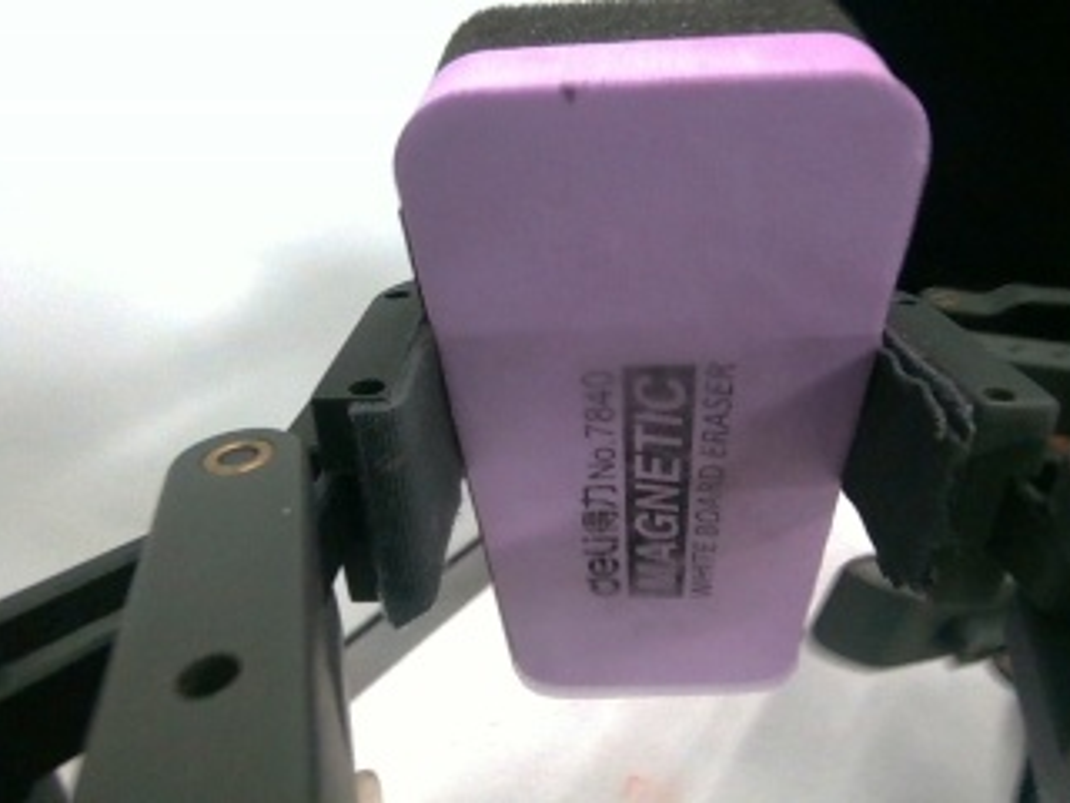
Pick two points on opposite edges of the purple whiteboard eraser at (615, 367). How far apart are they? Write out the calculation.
Actual span: about 5.7 cm
Edges: (446, 376), (870, 355)
Span in pixels = sqrt((870 - 446)^2 + (376 - 355)^2) = 425 px
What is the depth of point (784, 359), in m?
0.096
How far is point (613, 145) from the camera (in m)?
0.081
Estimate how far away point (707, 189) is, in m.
0.083
